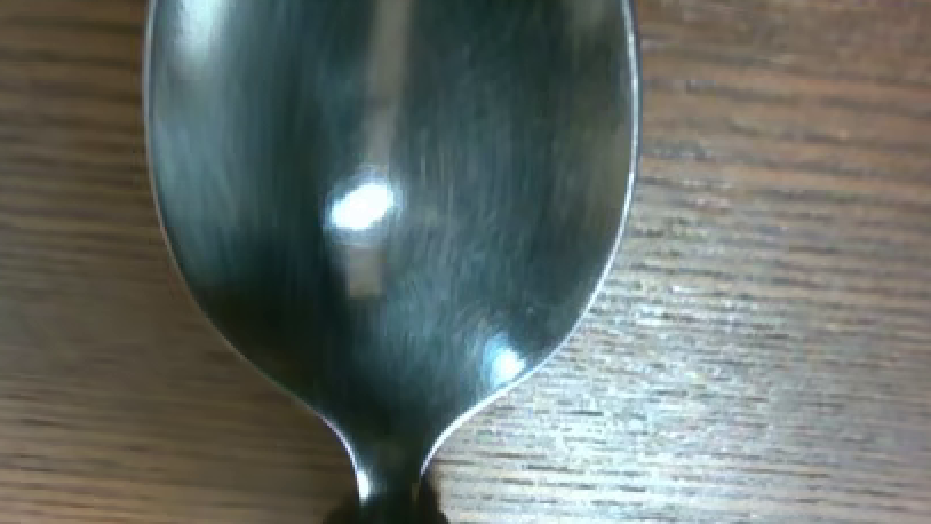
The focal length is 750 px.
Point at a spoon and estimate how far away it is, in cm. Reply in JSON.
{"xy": [394, 81], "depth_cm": 7.2}
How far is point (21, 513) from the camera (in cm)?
9.5
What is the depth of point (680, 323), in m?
0.084
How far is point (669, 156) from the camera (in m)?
0.075
